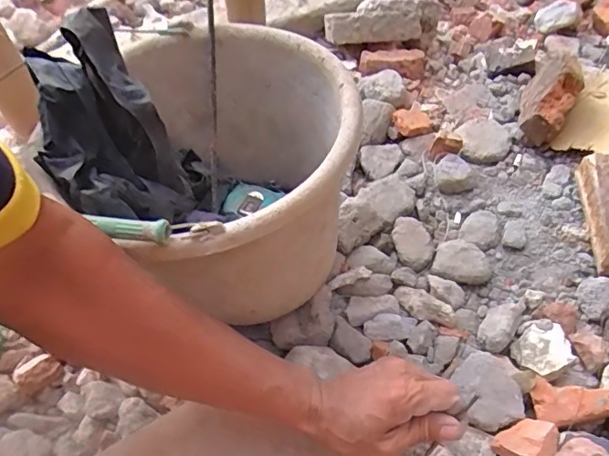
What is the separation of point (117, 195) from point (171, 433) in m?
0.20

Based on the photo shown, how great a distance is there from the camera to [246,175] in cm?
64.7

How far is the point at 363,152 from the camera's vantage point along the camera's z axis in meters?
0.73

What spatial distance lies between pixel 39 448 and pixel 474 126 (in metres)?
0.66

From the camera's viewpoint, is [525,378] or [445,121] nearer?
[525,378]

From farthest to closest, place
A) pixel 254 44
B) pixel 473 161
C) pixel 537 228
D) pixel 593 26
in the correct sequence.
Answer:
1. pixel 593 26
2. pixel 473 161
3. pixel 537 228
4. pixel 254 44

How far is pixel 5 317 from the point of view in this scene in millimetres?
343

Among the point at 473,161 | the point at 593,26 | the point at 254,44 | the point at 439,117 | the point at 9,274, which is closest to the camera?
the point at 9,274

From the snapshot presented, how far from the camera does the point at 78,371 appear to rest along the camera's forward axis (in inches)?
22.36

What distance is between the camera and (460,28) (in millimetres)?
971

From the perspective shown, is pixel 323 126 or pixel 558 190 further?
pixel 558 190

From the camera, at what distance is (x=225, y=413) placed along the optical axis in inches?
17.53

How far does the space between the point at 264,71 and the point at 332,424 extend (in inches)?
13.94

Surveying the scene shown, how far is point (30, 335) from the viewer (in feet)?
1.15

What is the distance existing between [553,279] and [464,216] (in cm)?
13.8

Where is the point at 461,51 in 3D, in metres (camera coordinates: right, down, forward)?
(0.272, -0.298, 0.907)

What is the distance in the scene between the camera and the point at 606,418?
46.5 cm

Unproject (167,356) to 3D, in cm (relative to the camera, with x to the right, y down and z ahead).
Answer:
(-9.1, 8.8, 36.2)

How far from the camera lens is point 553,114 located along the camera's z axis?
26.92 inches

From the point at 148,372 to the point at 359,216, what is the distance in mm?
341

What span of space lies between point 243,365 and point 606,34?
895 mm

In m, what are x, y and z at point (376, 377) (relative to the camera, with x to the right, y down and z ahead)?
(0.054, 0.111, 0.375)

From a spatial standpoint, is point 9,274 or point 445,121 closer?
point 9,274
